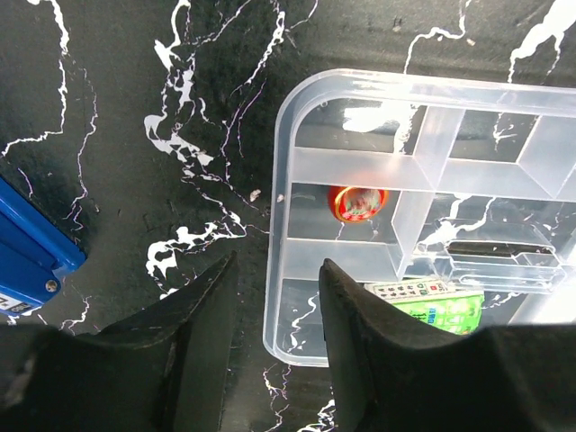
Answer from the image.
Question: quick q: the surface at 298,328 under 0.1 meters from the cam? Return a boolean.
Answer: false

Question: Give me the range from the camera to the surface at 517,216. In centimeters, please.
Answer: 16.6

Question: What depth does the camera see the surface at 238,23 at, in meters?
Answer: 0.121

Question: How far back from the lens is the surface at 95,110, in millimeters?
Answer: 141

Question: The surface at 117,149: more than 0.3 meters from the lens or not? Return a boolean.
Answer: false

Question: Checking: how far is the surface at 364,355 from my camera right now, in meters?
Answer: 0.065

